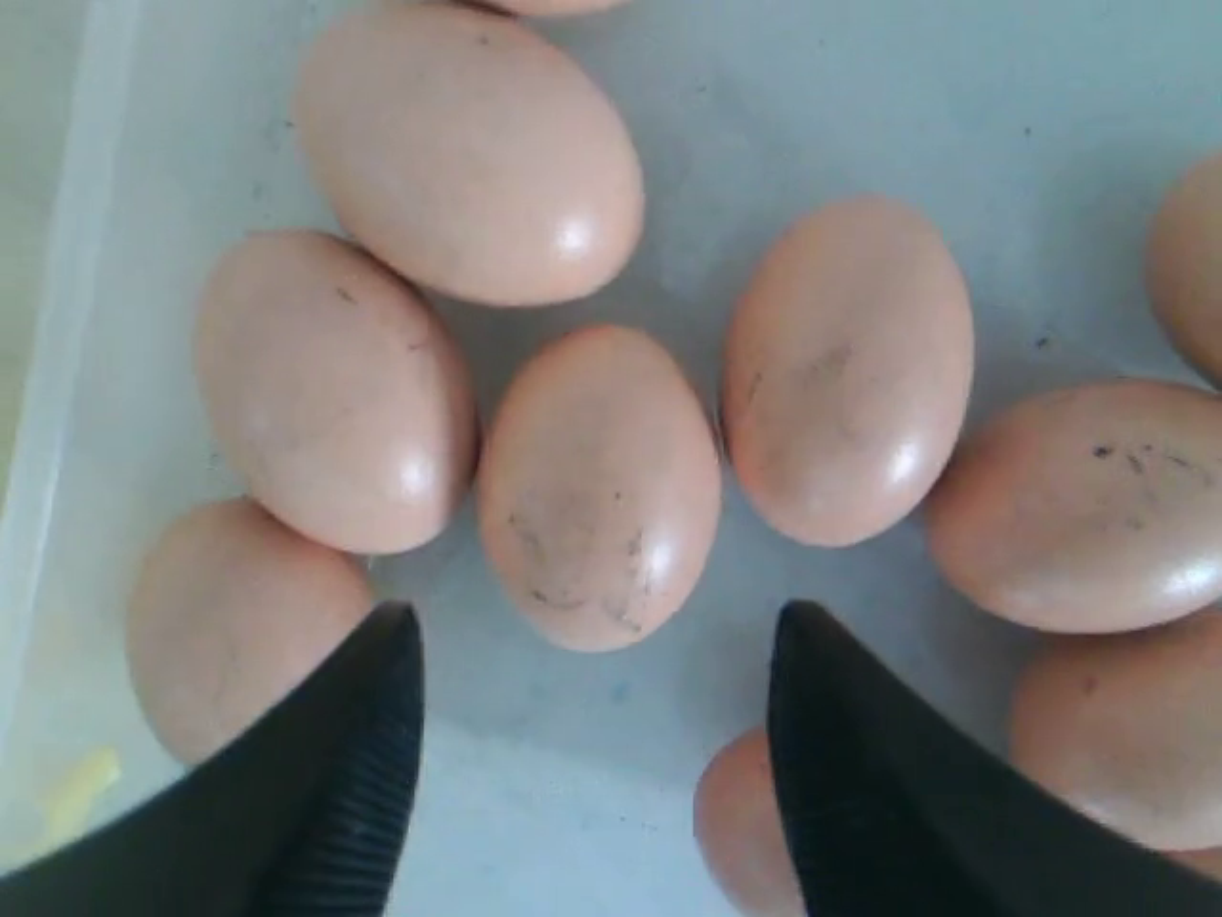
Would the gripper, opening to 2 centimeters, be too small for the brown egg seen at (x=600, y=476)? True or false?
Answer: true
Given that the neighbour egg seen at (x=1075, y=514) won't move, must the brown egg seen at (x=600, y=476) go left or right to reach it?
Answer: right
